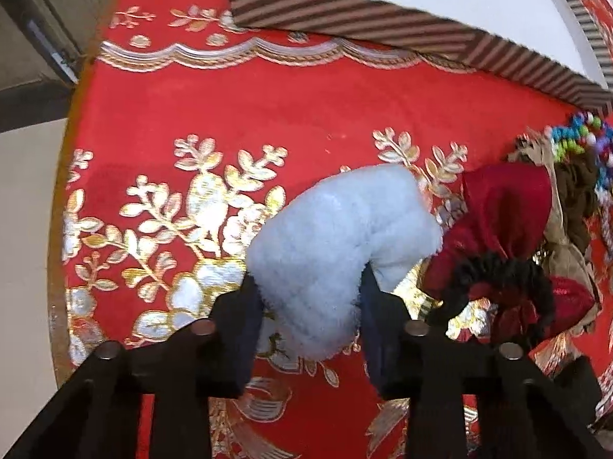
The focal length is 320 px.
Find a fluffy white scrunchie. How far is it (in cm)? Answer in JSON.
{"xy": [307, 257], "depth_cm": 10.5}
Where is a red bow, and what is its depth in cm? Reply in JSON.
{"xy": [508, 199], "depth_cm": 12.6}
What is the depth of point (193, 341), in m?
0.074
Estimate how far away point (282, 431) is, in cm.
12.0
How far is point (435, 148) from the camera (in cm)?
16.5
